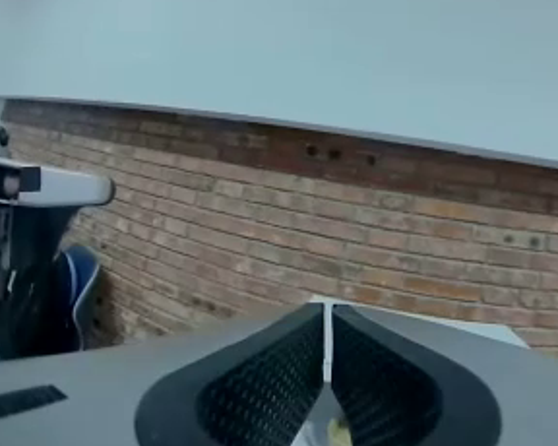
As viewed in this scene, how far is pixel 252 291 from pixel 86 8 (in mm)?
1573

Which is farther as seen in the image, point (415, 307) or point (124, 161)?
point (124, 161)

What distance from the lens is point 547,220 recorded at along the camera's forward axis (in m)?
0.681

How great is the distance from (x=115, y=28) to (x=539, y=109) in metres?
1.640

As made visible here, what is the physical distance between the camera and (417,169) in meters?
0.812

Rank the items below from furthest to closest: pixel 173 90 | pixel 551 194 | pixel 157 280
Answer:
pixel 157 280 > pixel 173 90 > pixel 551 194

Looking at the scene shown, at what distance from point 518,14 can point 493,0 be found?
0.304 ft

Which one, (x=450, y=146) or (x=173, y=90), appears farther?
(x=173, y=90)

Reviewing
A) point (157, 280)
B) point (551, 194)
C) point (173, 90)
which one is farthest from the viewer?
point (157, 280)

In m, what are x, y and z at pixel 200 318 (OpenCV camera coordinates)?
(-0.284, 0.347, 1.080)

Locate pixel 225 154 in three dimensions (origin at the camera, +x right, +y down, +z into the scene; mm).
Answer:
(-194, -239, 1031)

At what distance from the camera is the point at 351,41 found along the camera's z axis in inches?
28.81

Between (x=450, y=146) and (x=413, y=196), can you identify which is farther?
(x=413, y=196)

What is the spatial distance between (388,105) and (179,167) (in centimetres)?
79.1

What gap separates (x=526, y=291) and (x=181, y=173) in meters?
1.248

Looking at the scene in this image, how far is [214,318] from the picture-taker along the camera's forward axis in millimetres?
1059

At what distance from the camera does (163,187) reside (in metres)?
1.126

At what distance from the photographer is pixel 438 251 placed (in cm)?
80.3

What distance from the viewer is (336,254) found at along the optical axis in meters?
0.907

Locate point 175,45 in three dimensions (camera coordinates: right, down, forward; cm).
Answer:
(-40.6, -62.3, 94.0)

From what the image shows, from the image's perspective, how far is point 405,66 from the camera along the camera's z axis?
0.685m

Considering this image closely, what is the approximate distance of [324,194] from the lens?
0.914 metres

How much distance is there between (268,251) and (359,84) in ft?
1.956
